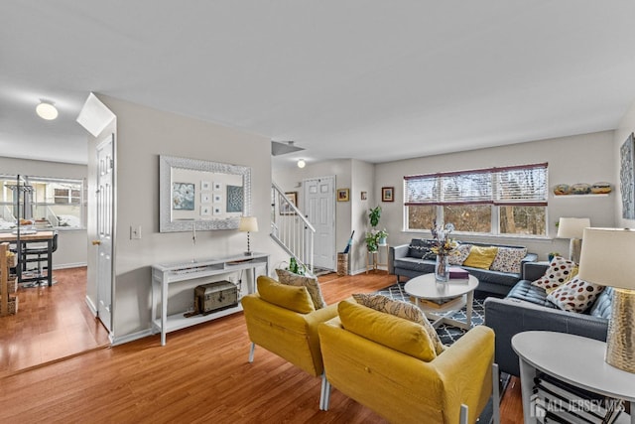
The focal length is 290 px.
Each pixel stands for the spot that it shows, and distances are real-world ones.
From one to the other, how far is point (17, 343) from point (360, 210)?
5375 millimetres

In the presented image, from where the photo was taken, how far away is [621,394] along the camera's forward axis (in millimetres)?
1240

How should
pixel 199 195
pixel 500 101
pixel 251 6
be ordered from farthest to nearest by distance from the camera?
pixel 199 195 > pixel 500 101 > pixel 251 6

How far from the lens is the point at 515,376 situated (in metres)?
2.25

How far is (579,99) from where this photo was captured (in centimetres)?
292

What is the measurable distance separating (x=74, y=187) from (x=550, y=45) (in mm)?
8684

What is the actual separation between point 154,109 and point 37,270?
5334 millimetres

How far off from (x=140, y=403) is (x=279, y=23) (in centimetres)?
274

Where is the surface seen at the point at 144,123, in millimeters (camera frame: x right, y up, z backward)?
(-1887, 963, -3139)

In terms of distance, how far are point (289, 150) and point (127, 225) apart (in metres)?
2.87

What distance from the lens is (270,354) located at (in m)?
2.75

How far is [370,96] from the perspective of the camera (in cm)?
288

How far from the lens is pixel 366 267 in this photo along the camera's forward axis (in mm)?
6254

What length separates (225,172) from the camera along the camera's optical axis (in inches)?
151

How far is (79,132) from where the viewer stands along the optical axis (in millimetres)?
4199

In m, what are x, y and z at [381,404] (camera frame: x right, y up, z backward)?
(0.35, -1.04, -1.55)

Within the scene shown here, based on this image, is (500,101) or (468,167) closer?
(500,101)

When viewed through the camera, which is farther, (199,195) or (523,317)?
(199,195)

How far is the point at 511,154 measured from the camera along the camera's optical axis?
4.84 meters

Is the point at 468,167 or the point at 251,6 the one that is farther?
the point at 468,167

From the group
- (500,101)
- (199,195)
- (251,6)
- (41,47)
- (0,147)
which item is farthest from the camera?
(0,147)

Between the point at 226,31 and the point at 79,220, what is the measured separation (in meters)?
7.17

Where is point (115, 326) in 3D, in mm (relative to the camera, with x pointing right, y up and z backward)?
(-2071, -1170, -2953)
